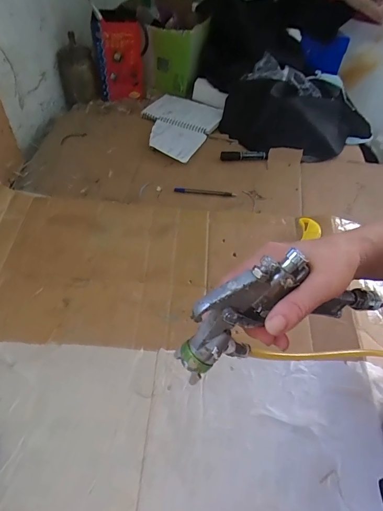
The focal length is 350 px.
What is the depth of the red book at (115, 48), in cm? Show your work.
Edge pixels: (119, 6), (127, 99)
True size ≈ 24.3 cm
Size in the image = √((127 − 119)² + (99 − 6)²) = 93 px
Distance from the camera = focal length × true size / size in the image = 350 × 24.3 / 93 = 91.5 cm
